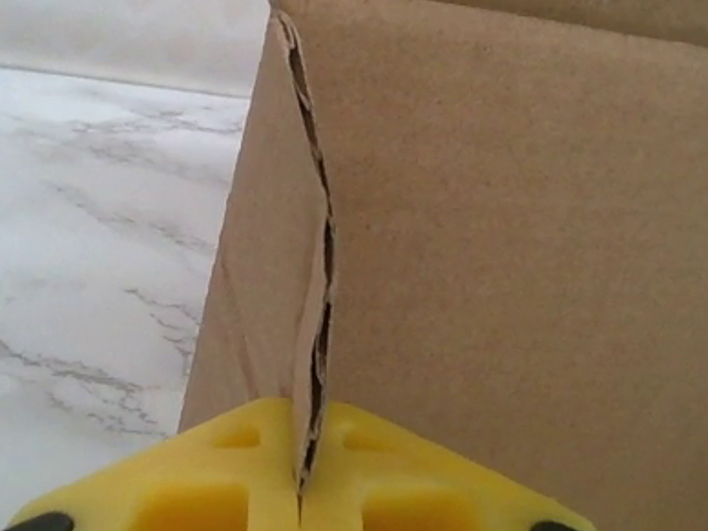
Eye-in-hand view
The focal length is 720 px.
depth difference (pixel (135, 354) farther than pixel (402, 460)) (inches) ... 8.5
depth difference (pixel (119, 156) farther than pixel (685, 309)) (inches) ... 8.6
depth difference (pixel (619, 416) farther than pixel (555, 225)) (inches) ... 2.0
